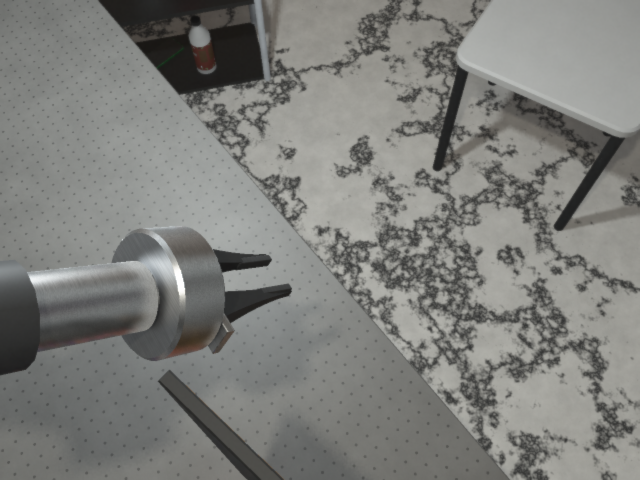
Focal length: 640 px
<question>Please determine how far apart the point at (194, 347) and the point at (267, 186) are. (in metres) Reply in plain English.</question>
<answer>Best guess: 1.50 meters.</answer>
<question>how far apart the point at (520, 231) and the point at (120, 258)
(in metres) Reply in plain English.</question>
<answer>The distance is about 1.54 meters.</answer>
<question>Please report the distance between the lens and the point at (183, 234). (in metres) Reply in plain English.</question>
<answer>It's about 0.38 meters away.</answer>
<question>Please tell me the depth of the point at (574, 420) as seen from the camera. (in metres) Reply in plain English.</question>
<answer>That's 1.54 meters.</answer>
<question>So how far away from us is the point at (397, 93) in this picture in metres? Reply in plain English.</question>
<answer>Depth: 2.02 meters.</answer>
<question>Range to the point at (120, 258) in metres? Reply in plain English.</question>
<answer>Approximately 0.40 meters.</answer>
